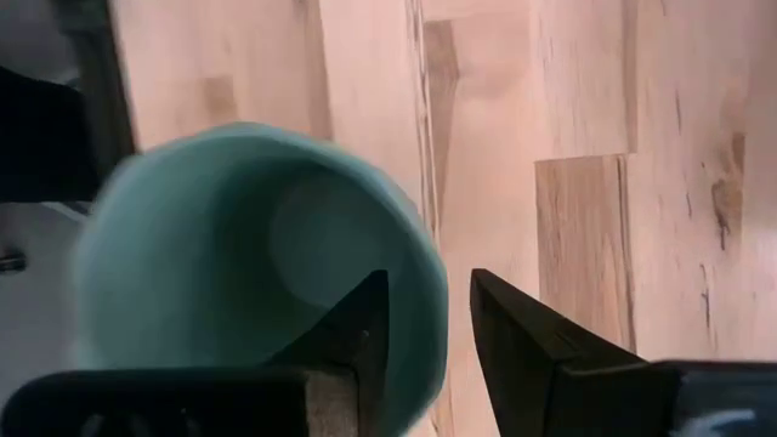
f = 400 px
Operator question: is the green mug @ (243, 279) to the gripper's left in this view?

Yes.

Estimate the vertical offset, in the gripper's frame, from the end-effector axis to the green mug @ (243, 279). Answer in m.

Down: 0.021 metres.

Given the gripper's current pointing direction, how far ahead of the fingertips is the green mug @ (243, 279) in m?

Approximately 0.043 metres.

